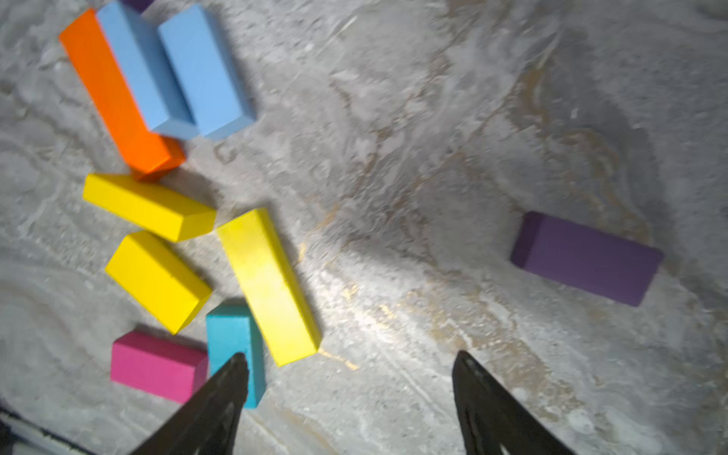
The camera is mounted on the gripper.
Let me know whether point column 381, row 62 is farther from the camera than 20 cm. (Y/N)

N.

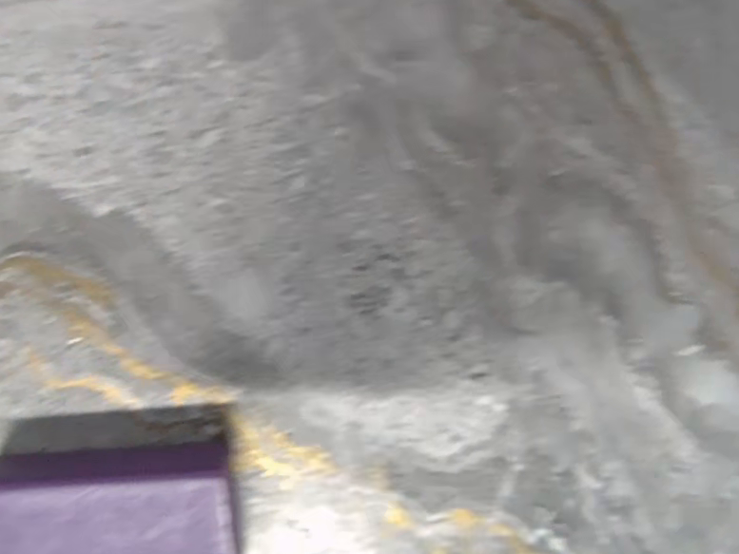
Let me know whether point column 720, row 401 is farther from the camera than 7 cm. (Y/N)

Y.

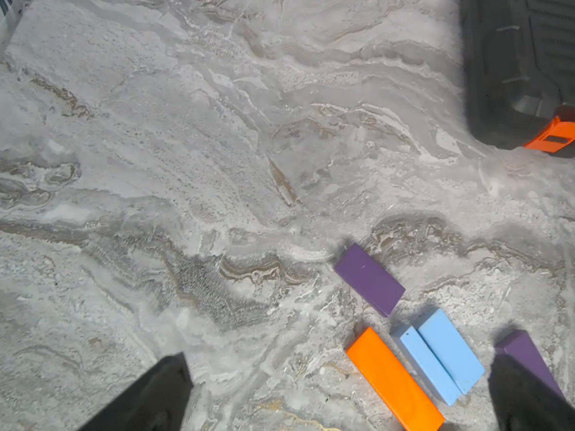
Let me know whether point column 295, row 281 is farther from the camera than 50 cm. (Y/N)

N.

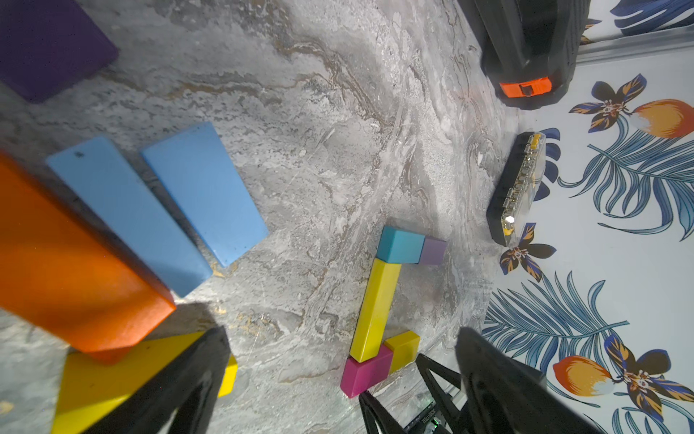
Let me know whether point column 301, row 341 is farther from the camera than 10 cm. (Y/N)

Y.

